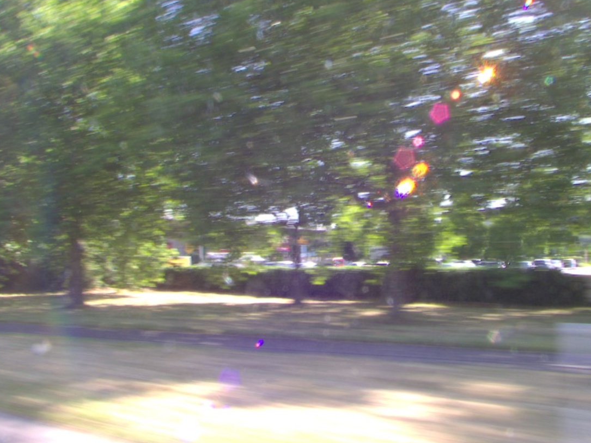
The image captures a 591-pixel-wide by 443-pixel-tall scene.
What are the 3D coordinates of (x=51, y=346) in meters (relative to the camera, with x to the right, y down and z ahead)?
(-4.81, 2.39, 10.51)

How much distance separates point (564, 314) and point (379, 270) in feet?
31.2

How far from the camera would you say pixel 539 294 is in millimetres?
21825

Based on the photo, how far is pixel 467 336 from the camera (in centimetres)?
1211

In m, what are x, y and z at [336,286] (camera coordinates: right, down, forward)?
(2.34, 3.60, 30.41)

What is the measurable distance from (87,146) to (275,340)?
12.4 m

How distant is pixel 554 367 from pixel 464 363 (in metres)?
1.39

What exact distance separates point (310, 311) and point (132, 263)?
687 inches

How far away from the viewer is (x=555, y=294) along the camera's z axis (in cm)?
2144

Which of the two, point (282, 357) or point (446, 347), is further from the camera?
point (446, 347)

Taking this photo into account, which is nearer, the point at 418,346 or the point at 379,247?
the point at 418,346

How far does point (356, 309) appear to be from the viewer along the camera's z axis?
22795 mm

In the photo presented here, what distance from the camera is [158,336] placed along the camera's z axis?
13.1 m

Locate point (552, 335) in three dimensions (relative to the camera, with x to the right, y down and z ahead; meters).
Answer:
(6.00, 2.55, 12.14)

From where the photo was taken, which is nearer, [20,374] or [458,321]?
[20,374]

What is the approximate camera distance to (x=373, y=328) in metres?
14.2

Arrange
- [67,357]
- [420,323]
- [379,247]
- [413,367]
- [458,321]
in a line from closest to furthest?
[413,367] → [67,357] → [420,323] → [458,321] → [379,247]

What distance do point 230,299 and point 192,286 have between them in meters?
10.9

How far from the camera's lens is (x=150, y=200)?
22.2 m

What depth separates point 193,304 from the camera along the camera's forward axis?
27.5m

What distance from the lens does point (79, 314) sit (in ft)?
63.9

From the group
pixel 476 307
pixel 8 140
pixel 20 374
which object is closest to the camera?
pixel 20 374

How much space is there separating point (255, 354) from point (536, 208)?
8.10 metres
